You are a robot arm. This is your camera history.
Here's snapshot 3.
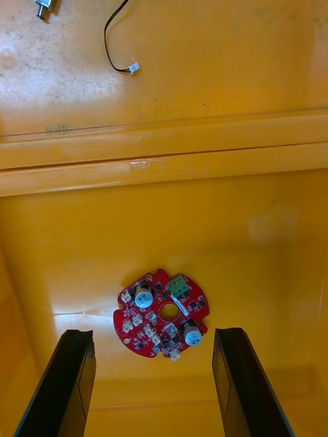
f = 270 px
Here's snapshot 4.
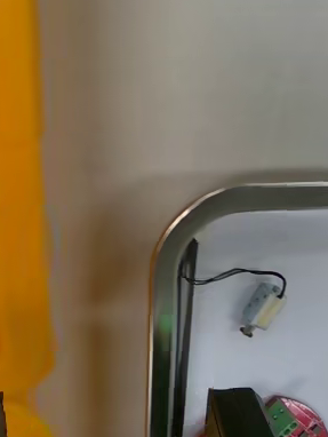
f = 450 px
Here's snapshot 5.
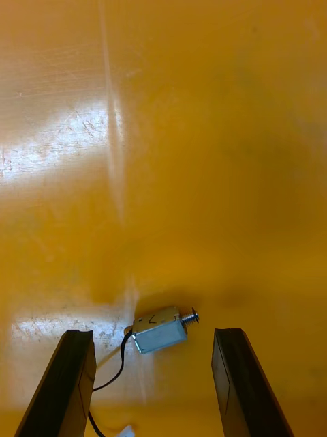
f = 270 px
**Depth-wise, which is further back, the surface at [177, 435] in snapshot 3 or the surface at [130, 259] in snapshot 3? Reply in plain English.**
Checking the surface at [177, 435] in snapshot 3 against the surface at [130, 259] in snapshot 3, the farther from the camera turns out to be the surface at [177, 435] in snapshot 3.

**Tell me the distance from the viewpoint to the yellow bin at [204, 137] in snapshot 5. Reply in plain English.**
Seen from the camera, the yellow bin at [204, 137] in snapshot 5 lies at a depth of 10.0 cm.

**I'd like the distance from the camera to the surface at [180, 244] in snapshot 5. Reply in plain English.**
The surface at [180, 244] in snapshot 5 appears at a camera distance of 11.1 cm.

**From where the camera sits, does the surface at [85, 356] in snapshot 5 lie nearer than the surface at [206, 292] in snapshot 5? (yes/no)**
Yes.

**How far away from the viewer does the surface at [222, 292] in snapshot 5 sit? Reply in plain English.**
The camera's distance to the surface at [222, 292] in snapshot 5 comes out to 11.6 cm.

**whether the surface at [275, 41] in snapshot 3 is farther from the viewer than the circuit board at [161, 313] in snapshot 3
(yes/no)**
No.

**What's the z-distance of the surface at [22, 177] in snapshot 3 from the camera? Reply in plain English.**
The surface at [22, 177] in snapshot 3 is at a depth of 16.0 cm.

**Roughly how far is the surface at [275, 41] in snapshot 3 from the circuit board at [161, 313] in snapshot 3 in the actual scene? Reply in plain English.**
Taking depth into account, the surface at [275, 41] in snapshot 3 and the circuit board at [161, 313] in snapshot 3 are 24.6 cm apart.

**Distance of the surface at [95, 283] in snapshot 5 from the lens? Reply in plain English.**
Along the camera's viewing axis, the surface at [95, 283] in snapshot 5 is 11.5 cm out.

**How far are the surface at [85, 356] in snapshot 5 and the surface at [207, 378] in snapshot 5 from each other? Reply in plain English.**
Going straight from the surface at [85, 356] in snapshot 5 to the surface at [207, 378] in snapshot 5 covers 6.9 cm.

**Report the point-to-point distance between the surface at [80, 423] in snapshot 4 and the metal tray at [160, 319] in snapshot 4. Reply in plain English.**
The estimated distance from the metal tray at [160, 319] in snapshot 4 to the surface at [80, 423] in snapshot 4 is 10.5 cm.

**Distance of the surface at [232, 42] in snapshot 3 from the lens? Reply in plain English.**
The distance between the lens and the surface at [232, 42] in snapshot 3 is 19.5 cm.

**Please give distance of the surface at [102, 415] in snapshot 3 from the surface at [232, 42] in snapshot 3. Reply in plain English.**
The straight-line distance between the surface at [102, 415] in snapshot 3 and the surface at [232, 42] in snapshot 3 is 39.3 cm.

